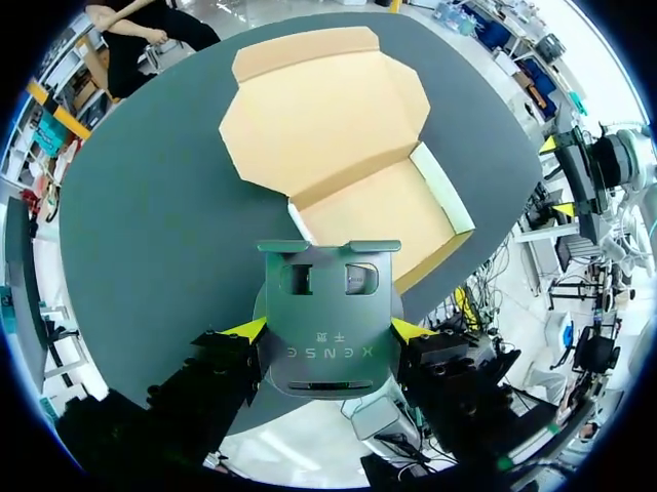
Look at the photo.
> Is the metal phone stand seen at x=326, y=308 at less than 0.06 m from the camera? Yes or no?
No
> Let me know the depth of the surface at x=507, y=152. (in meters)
0.334 m
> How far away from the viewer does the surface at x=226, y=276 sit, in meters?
0.238 m
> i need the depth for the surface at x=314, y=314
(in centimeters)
8.8 cm
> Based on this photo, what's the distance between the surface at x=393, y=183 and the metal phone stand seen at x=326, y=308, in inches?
9.2 in
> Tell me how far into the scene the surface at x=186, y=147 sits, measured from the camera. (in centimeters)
25.0 cm
